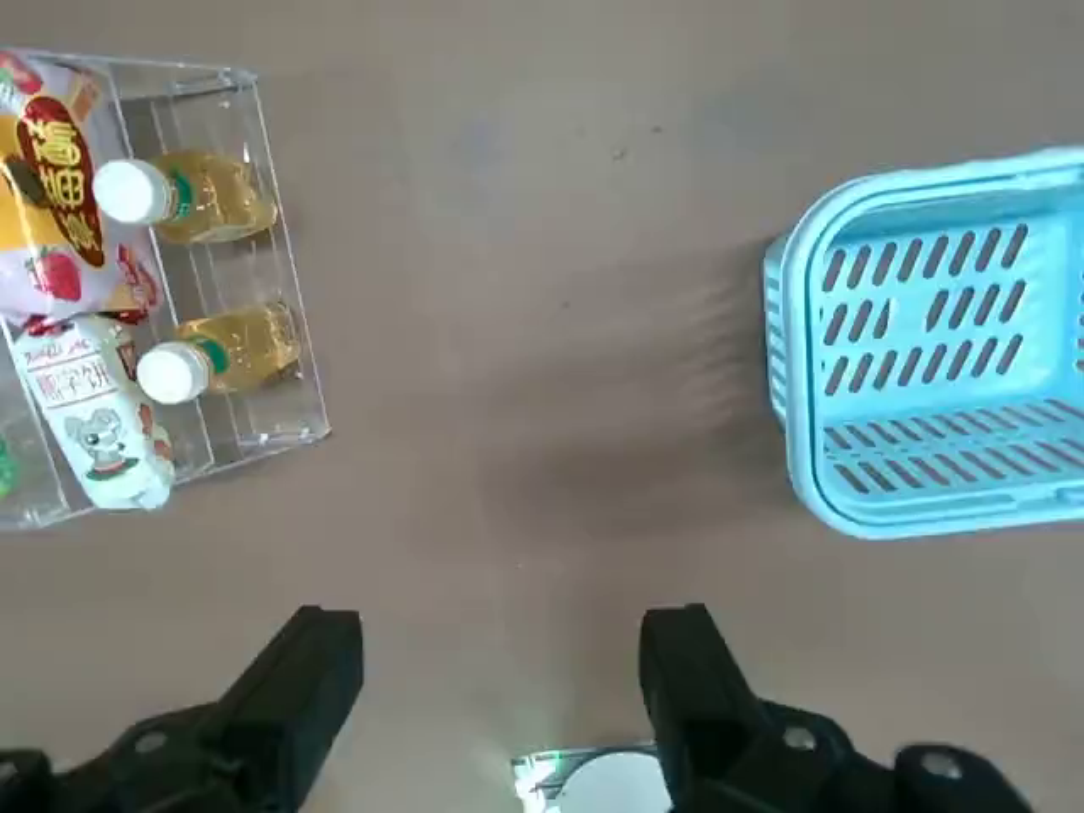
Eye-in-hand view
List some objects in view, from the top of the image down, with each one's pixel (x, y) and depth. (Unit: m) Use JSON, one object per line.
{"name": "clear plastic tray", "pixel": [160, 107], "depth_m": 0.544}
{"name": "round white object", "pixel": [136, 192], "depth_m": 0.409}
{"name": "yellow juice bottle", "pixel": [187, 195], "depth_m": 0.451}
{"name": "snack bag", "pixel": [60, 259], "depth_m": 0.415}
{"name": "light blue plastic basket", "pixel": [925, 329], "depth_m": 0.577}
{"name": "yellow juice bottle", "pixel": [236, 351], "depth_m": 0.497}
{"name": "round white object", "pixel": [171, 373], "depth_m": 0.440}
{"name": "snack bag", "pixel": [80, 375], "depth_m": 0.436}

